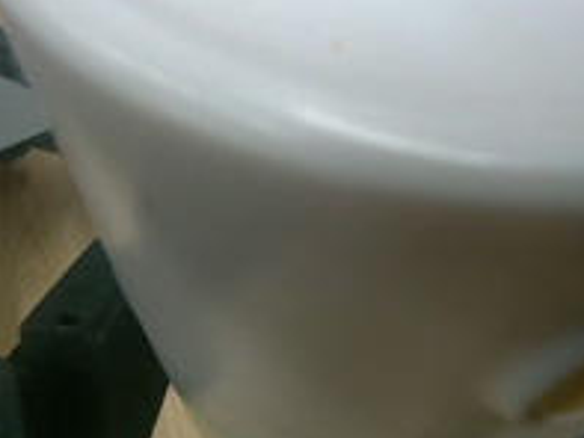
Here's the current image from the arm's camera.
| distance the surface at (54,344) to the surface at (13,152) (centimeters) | 20 |
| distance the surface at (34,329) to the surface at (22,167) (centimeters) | 33 |
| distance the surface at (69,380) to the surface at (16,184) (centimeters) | 33 |
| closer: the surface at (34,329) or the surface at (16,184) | surface at (34,329) |
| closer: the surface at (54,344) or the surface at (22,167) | surface at (54,344) |
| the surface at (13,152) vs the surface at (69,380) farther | surface at (13,152) |
